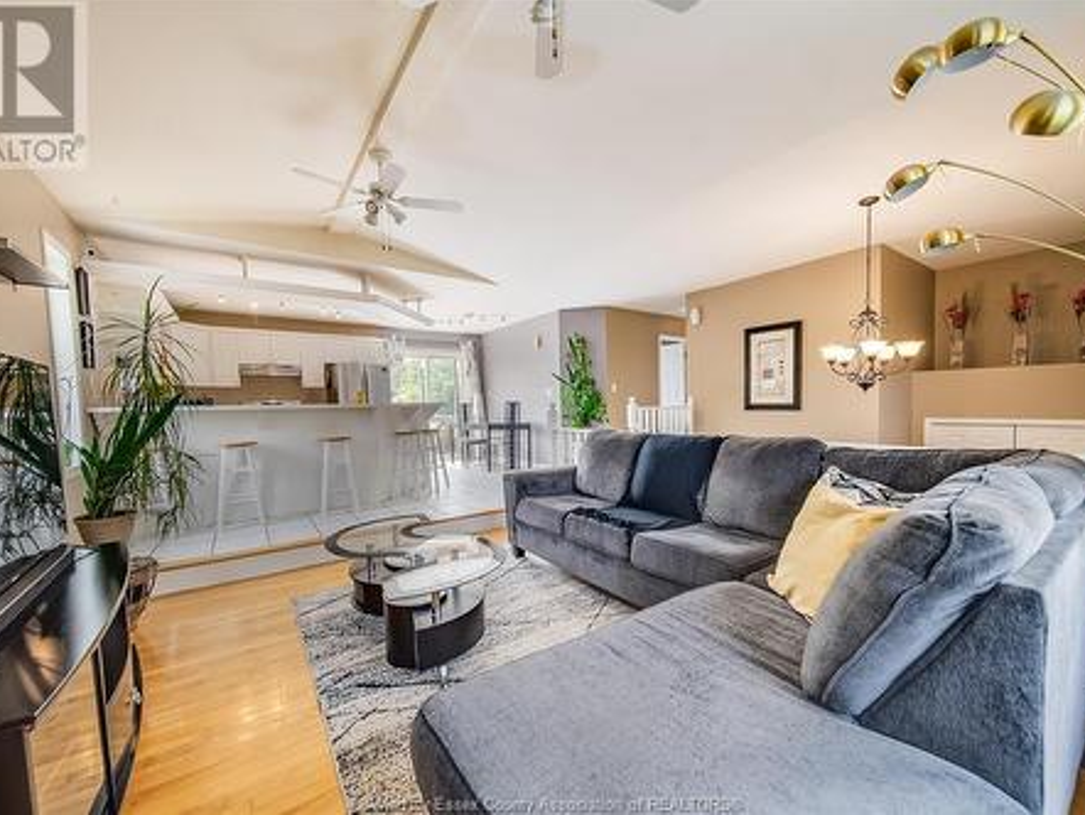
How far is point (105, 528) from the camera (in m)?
2.26
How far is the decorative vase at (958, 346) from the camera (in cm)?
460.5
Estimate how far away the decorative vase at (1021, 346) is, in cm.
423.0
